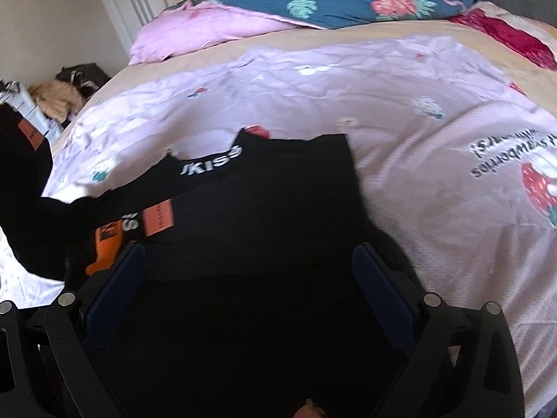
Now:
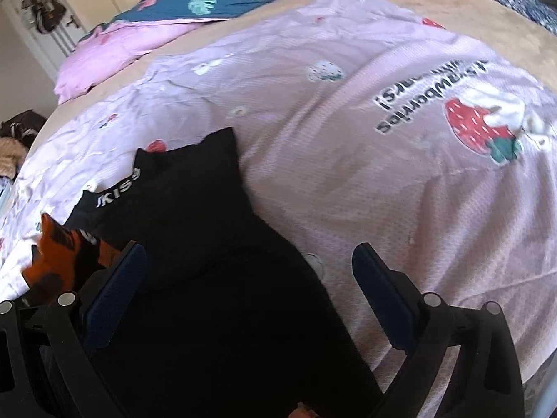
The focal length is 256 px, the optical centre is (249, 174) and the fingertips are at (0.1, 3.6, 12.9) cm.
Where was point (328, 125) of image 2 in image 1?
[432, 158]
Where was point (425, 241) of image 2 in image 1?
[502, 272]
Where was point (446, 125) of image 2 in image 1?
[521, 184]
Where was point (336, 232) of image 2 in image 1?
[441, 251]
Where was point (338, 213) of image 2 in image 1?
[441, 236]
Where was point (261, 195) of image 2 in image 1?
[375, 204]
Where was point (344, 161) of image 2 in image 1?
[445, 193]
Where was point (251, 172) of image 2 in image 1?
[367, 182]
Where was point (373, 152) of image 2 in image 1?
[467, 191]
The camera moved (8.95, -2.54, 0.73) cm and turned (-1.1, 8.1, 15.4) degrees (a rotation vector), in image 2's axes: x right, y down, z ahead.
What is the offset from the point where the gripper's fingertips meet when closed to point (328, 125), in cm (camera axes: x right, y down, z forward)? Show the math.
Match in image 1: (432, 158)
Lens distortion: too large to triangulate
Depth by eye ≈ 29.1 cm
Right of the camera ≈ 9.4 cm
Down from the camera ≈ -5.8 cm
Offset = (right, down, depth) - fingertips = (9.4, -5.8, 29.1) - (0.1, 3.6, 12.9) = (9.3, -9.4, 16.2) cm
Would closing now pinch that exact spot? no
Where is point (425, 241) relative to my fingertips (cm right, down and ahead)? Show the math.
Match in image 1: (502, 272)
Lens distortion: large, but it has little effect on this depth
Without the rotation = (502, 272) rotated by (1.1, -8.1, -15.4) degrees = (452, 198)
Shift in y = 198 - 241 = -43 px
Pixels from centre = 198 - 174 = 24 px
Depth = (focal length × move down - pixels from centre × move ahead) / shift = (256 × (-2.54) - 24 × 0.73) / (-43) = (-650.24 - 17.52) / (-43) = -667.76 / (-43) = 15.5 cm
Right of the camera ≈ 13.3 cm
Down from the camera ≈ 5.0 cm
Offset = (right, down, depth) - fingertips = (13.3, 5.0, 15.5) - (0.1, 3.6, 12.9) = (13.2, 1.4, 2.6) cm
Would closing now pinch that exact spot? no
